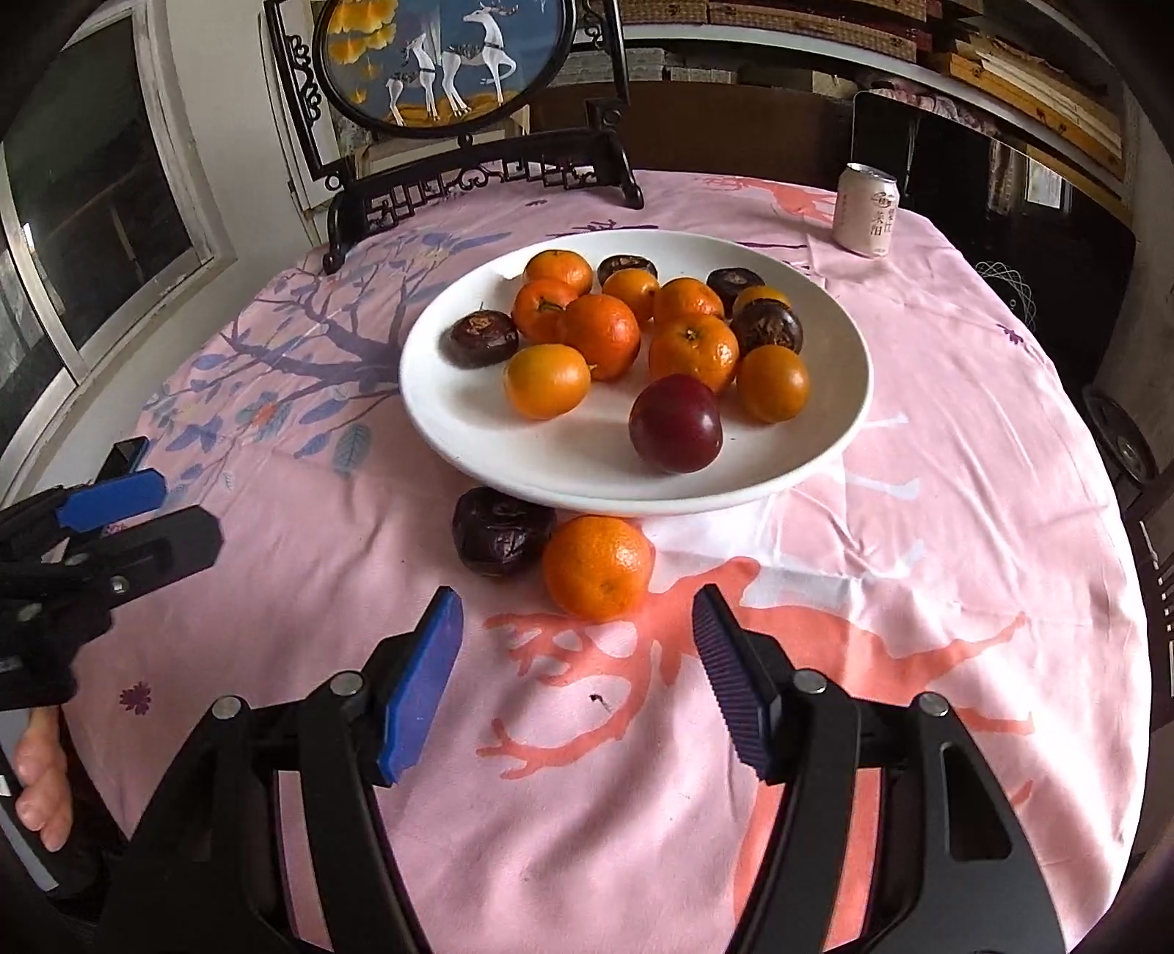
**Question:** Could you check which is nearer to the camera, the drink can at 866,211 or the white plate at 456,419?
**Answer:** white plate

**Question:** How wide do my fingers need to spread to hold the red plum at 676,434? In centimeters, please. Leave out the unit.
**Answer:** 3.7

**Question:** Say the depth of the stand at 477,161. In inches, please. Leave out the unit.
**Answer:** 17.4

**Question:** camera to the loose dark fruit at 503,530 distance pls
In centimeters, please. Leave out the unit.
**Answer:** 16.8

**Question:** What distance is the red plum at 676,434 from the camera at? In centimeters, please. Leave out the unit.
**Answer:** 17.0

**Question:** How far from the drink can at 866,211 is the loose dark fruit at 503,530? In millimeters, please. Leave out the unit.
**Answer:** 433

